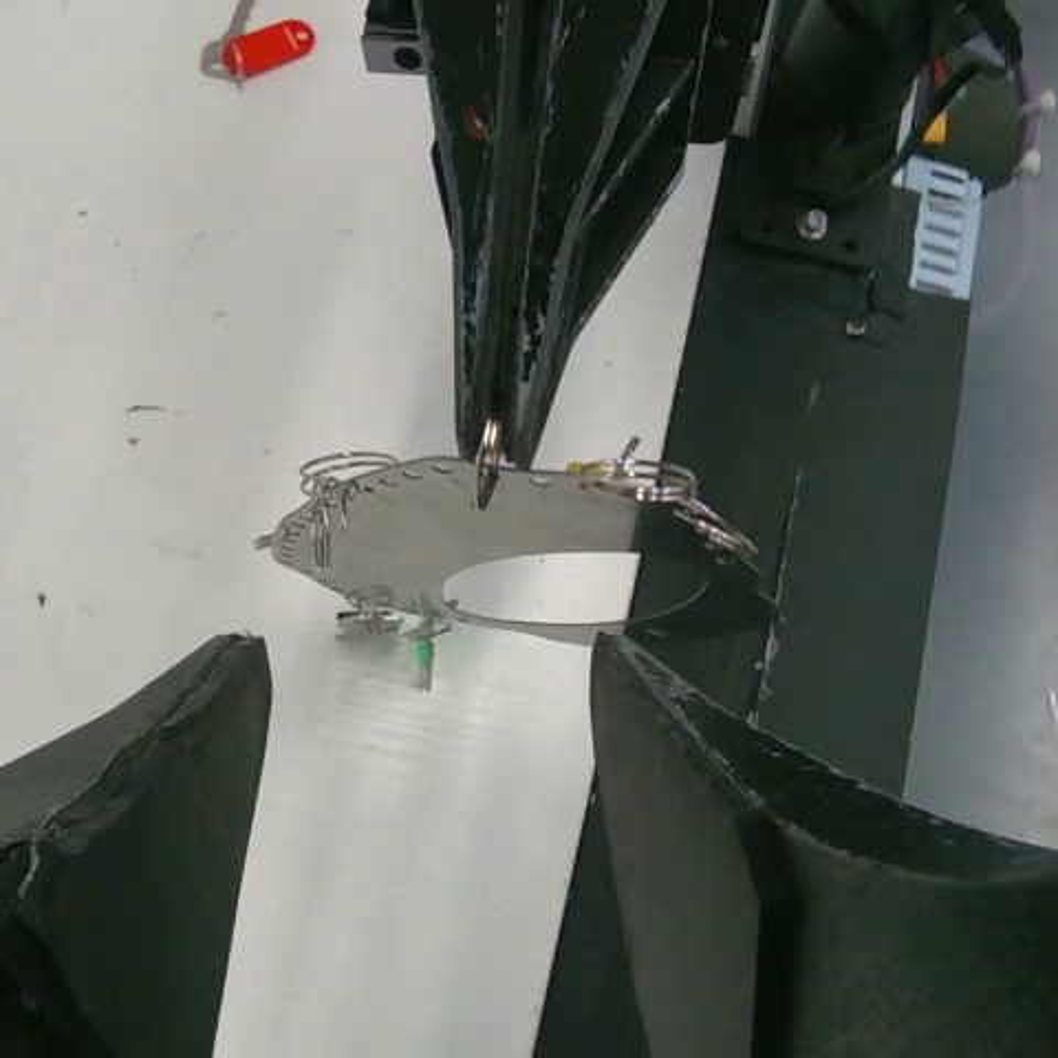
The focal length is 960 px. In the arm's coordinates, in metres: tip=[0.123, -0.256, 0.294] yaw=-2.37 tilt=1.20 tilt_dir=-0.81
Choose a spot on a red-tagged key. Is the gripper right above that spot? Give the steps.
Red-tagged key: at (265, 45)
Where the gripper would land: (421, 781)
Gap right in the image ≈ -0.079 m
Gap up in the image ≈ 0.349 m
Image right, in the arm's axes = (cos(yaw), sin(yaw)) = (cos(-2.37), sin(-2.37)) = (-0.717, -0.697)
Image up, in the arm's axes = (-sin(yaw), cos(yaw)) = (0.697, -0.717)
Move = gap right · image right + gap up · image up = -0.079 · (-0.717, -0.697) + 0.349 · (0.697, -0.717) = (0.300, -0.195) m
Target = tip + move = (0.123, -0.256) + (0.300, -0.195) = (0.423, -0.451) m
Length of the move = √(0.300² + (-0.195)²) = 0.358 m
Lined up (within 0.02 m)? 0.358 ≥ 0.02, so no
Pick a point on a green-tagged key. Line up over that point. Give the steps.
Green-tagged key: at (426, 655)
Where the gripper would land: (421, 781)
Gap right in the image ≈ 0.001 m
Gap up in the image ≈ 0.052 m
Image right, in the arm's axes = (cos(yaw), sin(yaw)) = (cos(-2.37), sin(-2.37)) = (-0.717, -0.697)
Image up, in the arm's axes = (-sin(yaw), cos(yaw)) = (0.697, -0.717)
Move = gap right · image right + gap up · image up = 0.001 · (-0.717, -0.697) + 0.052 · (0.697, -0.717) = (0.036, -0.038) m
Target = tip + move = (0.123, -0.256) + (0.036, -0.038) = (0.159, -0.294) m
Length of the move = √(0.036² + (-0.038)²) = 0.052 m
Lined up to begin with (within 0.02 m)? 0.052 ≥ 0.02, so no
